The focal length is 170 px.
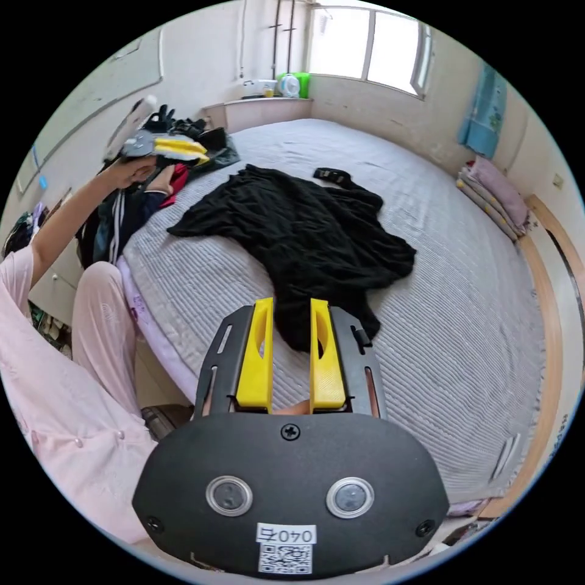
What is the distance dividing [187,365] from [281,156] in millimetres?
843

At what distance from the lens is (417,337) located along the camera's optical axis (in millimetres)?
278

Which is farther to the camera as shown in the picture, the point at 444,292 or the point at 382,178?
the point at 382,178

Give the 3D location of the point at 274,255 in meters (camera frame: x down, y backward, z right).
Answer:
(-0.087, -0.331, -0.038)

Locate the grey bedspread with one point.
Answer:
(463, 341)

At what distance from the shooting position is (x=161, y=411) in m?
0.37

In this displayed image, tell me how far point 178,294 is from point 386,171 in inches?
38.60

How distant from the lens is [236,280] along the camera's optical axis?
1.040 ft

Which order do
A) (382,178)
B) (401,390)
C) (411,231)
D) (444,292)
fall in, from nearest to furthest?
(401,390)
(444,292)
(411,231)
(382,178)

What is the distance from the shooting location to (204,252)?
1.123ft

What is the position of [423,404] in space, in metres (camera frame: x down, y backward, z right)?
(0.194, -0.220, 0.239)

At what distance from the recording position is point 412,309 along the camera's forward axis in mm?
305

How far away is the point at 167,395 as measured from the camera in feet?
1.90

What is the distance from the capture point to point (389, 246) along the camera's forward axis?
14.01 inches

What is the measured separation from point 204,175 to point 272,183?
1.080 ft

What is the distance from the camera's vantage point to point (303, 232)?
1.194 feet

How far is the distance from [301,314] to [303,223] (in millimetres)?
228

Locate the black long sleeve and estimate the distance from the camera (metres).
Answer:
[304,237], 0.357 metres

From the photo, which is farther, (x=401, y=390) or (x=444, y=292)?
(x=444, y=292)
